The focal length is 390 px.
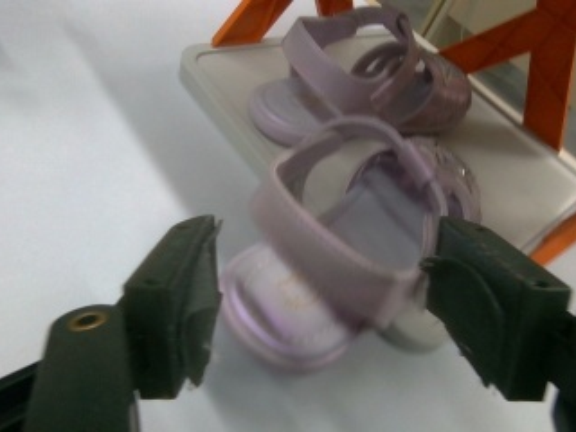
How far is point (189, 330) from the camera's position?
0.248 feet

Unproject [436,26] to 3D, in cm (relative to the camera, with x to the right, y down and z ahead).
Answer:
(65.9, -84.4, 172.4)

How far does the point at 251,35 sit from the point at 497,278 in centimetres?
26.5

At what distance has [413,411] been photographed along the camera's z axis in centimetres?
17.1

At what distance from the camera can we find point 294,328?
0.440 feet

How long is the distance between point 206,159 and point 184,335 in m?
0.163

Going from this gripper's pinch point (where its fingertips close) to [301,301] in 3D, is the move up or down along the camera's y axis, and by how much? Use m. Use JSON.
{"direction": "down", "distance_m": 0.024}

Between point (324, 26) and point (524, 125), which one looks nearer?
point (324, 26)

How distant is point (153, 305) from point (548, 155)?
0.368 meters

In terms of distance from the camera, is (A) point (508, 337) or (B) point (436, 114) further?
(B) point (436, 114)

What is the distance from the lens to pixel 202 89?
0.807 feet

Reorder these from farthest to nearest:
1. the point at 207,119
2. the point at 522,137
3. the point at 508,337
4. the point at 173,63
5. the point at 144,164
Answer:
1. the point at 522,137
2. the point at 173,63
3. the point at 207,119
4. the point at 144,164
5. the point at 508,337

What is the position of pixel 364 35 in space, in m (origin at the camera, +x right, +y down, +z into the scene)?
(0.073, -0.172, 0.370)

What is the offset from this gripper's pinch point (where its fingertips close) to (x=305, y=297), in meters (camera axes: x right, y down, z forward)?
(-0.003, 0.023, 0.026)

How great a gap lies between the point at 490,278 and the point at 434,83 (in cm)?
21.3

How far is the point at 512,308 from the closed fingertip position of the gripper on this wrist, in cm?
5.3

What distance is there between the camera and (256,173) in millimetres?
226

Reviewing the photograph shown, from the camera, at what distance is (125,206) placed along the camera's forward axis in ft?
0.627

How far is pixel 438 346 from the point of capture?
0.187 meters

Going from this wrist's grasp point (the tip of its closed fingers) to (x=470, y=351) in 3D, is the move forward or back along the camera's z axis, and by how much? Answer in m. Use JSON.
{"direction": "back", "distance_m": 0.027}

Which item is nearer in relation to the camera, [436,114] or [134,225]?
[134,225]

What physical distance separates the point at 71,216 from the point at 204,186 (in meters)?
0.066

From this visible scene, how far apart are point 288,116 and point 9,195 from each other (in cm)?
14.6

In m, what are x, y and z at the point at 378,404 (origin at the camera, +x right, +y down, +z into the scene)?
(0.039, 0.082, 0.169)

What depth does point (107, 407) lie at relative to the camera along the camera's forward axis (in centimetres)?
4.8

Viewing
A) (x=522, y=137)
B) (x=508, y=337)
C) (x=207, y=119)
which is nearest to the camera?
(x=508, y=337)

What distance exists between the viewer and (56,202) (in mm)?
181
